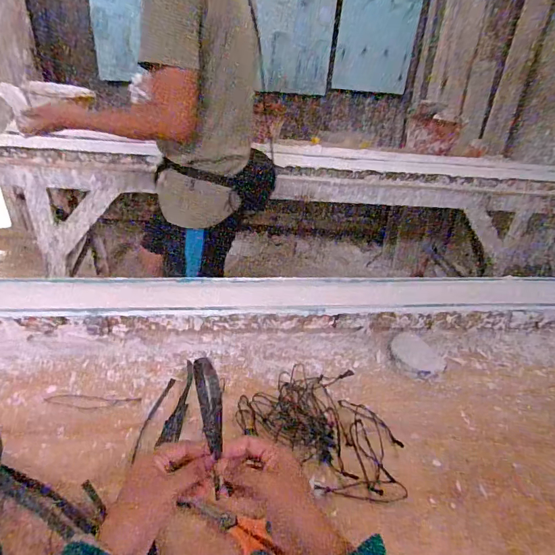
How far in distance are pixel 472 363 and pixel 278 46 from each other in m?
1.983

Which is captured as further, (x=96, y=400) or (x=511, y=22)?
(x=511, y=22)

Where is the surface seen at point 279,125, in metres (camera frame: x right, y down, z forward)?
(0.008, -0.707, 1.850)

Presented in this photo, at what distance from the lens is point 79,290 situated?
68.5cm

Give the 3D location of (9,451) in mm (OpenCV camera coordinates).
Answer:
(-319, 206, 473)

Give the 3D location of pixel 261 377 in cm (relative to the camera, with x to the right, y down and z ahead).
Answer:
(-2.4, 15.4, 61.2)

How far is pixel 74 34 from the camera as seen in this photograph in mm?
2043

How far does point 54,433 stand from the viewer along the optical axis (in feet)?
1.655

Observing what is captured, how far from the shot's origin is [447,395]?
24.45 inches

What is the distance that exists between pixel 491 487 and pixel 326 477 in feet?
0.687

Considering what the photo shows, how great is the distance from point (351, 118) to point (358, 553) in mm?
2370

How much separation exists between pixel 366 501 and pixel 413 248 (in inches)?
84.94

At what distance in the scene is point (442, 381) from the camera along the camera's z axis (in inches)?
25.38

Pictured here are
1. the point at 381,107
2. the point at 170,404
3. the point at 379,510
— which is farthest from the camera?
the point at 381,107

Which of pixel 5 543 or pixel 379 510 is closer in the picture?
pixel 5 543

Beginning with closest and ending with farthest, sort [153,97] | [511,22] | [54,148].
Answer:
[153,97], [54,148], [511,22]

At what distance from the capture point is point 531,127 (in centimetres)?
213.5

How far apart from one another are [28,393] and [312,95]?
2.152 metres

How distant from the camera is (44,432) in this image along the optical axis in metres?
0.503

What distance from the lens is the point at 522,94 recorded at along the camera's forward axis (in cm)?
218.5

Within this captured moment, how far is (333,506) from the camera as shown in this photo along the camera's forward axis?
461 mm

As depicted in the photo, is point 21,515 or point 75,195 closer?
point 21,515

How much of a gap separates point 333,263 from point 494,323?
6.516 feet
